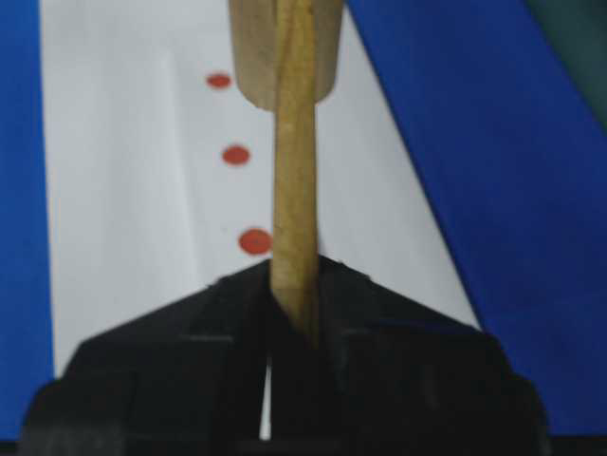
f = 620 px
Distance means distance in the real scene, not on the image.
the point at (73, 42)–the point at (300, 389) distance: 0.38 m.
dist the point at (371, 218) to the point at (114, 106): 0.18 m.
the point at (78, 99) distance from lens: 0.40 m.
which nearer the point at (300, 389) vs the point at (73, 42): The point at (300, 389).
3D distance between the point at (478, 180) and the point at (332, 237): 0.11 m.
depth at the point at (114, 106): 0.40 m.
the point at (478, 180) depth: 0.39 m.
